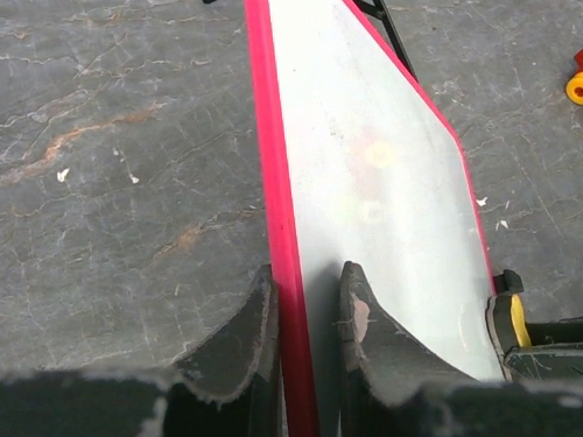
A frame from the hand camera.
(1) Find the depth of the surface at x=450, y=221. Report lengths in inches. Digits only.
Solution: 11.5
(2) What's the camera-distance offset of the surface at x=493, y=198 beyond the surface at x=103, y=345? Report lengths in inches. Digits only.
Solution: 2.9
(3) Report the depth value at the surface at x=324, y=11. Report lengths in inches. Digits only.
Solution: 7.4
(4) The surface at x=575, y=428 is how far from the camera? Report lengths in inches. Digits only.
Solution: 1.2
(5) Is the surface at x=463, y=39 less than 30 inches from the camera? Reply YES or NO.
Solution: YES
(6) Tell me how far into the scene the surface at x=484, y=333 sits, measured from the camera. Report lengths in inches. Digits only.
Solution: 11.8
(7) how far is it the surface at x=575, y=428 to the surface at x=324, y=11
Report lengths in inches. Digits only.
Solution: 7.2
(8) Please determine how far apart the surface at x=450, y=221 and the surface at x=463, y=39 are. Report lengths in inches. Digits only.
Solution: 9.1
